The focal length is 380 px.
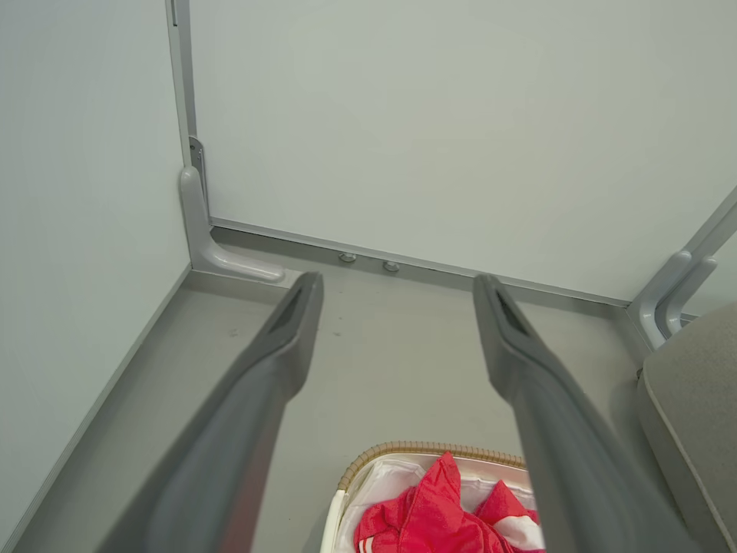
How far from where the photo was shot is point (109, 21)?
0.324m

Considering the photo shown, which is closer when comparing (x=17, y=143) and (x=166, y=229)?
(x=17, y=143)

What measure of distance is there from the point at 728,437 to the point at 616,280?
39.2 cm

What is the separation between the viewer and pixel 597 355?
2.542 feet

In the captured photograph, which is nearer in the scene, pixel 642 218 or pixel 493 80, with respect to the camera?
pixel 493 80

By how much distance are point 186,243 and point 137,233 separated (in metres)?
0.143

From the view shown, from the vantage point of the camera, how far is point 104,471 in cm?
46.9

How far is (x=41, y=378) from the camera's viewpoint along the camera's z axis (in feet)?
1.143

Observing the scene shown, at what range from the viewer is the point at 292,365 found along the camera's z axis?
85 mm

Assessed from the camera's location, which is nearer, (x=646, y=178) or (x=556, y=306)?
(x=646, y=178)

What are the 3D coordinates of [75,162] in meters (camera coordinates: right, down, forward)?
(-0.256, -0.100, 0.330)

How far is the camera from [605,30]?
18.85 inches

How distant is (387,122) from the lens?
23.07 inches

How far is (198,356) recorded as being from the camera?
604 millimetres

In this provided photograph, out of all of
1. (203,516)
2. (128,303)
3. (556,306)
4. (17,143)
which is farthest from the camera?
(556,306)

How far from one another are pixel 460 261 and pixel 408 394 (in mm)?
292

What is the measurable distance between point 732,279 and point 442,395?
0.707m

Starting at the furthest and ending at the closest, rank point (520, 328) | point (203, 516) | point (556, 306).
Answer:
point (556, 306), point (520, 328), point (203, 516)

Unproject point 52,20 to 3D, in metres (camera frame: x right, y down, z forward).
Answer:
(-0.234, -0.189, 0.267)

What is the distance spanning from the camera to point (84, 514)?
0.434m

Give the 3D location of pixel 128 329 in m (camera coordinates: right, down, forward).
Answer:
(-0.303, 0.067, 0.487)

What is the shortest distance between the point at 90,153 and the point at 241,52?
29.1 cm

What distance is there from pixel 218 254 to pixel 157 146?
209 millimetres
